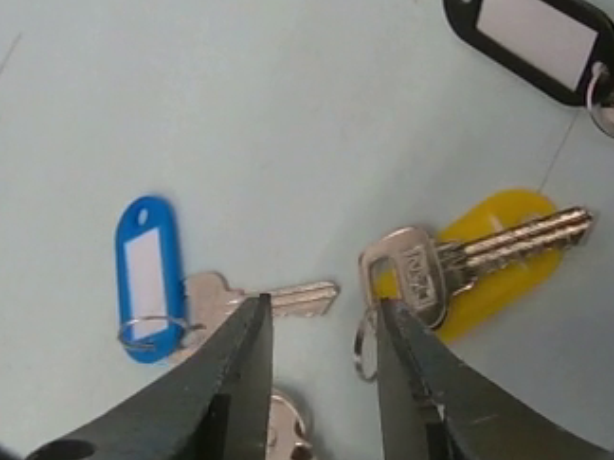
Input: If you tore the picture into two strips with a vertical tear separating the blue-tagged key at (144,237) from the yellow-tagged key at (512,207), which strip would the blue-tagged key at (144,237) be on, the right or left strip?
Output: left
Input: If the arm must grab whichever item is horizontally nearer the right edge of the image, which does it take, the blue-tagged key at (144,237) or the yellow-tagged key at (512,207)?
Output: the yellow-tagged key
